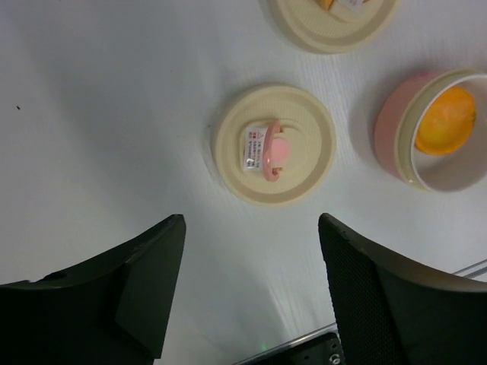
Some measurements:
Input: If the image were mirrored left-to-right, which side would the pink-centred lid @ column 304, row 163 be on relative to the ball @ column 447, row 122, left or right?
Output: Right.
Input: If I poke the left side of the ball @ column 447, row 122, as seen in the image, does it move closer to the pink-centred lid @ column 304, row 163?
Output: No.
